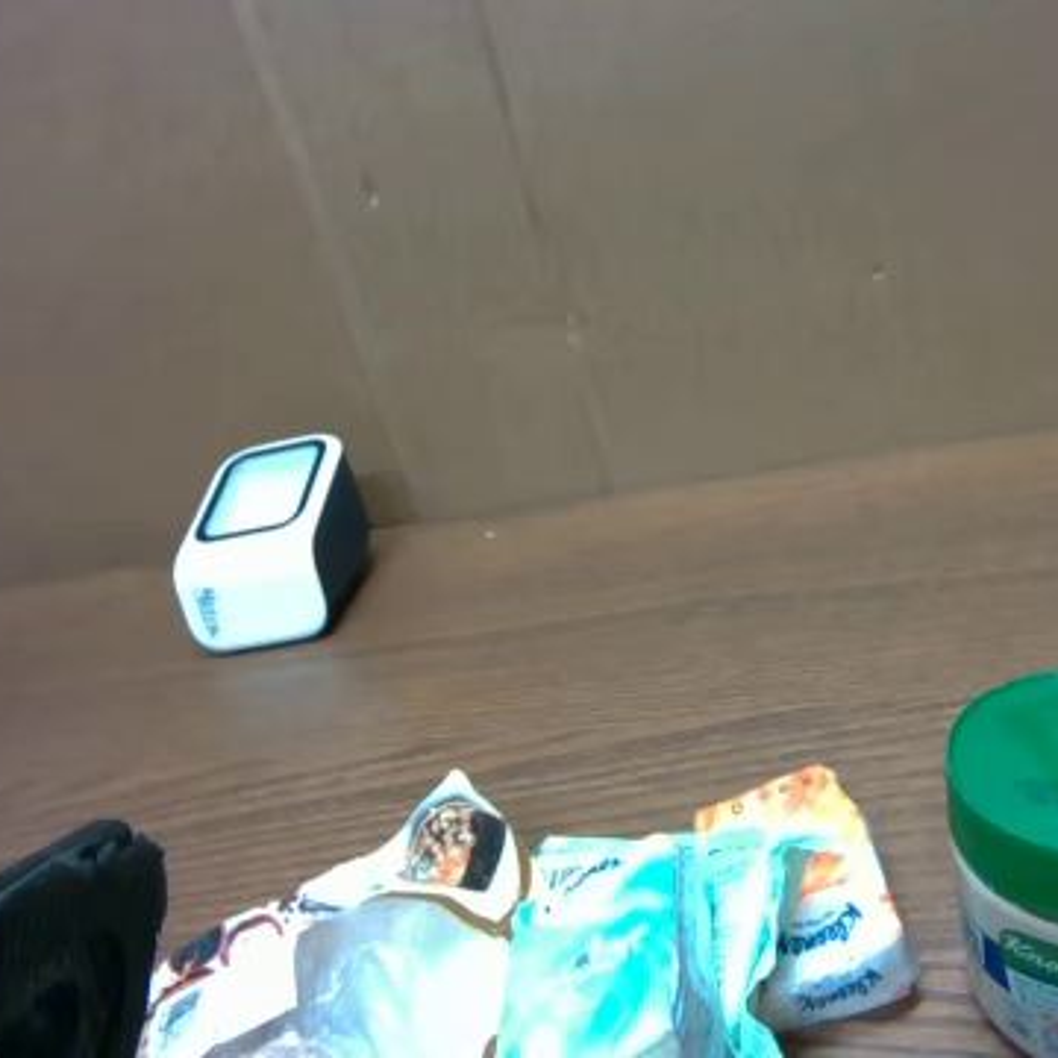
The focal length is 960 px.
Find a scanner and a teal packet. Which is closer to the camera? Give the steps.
Scanner: at (271, 539), depth ≈ 55.3 cm
Teal packet: at (662, 941), depth ≈ 22.4 cm
Depths: 22.4 < 55.3
Answer: teal packet
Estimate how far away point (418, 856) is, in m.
0.326
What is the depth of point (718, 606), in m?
0.492
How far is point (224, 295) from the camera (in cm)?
64.7
